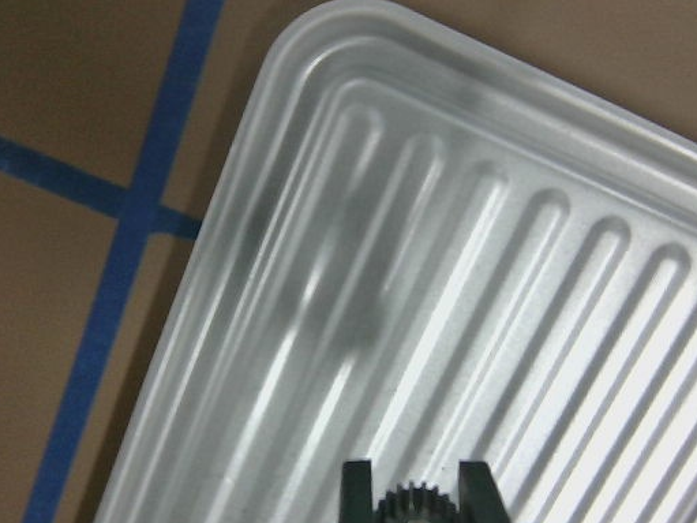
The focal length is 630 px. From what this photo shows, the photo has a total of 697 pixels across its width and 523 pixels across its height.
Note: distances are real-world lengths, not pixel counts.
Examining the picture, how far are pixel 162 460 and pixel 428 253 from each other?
10.9 cm

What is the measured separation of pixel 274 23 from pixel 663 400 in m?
0.164

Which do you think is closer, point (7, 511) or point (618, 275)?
point (618, 275)

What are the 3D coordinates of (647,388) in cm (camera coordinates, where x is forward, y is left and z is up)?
(19.6, -9.4, -4.0)

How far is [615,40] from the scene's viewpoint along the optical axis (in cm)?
17.6

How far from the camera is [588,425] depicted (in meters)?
0.200

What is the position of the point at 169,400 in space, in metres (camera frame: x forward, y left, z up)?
(0.201, 0.056, -0.044)

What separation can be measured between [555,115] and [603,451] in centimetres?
10.8

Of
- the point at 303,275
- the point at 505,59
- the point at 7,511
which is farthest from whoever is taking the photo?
the point at 7,511

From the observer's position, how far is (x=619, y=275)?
0.620 feet

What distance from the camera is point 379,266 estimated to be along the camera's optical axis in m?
0.191

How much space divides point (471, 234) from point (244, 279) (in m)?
0.069

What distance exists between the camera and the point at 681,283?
7.43 inches

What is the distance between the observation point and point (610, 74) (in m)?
0.178

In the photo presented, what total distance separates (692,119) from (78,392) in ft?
0.672

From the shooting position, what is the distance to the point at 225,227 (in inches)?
7.37

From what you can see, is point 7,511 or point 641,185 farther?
point 7,511

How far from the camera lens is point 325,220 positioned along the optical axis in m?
0.189

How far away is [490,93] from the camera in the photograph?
0.178 m

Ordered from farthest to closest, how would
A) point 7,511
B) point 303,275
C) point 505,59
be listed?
point 7,511
point 303,275
point 505,59

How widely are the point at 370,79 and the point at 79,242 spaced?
10.0cm

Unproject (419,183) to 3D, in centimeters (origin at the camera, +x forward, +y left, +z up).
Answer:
(18.6, -2.1, 2.3)
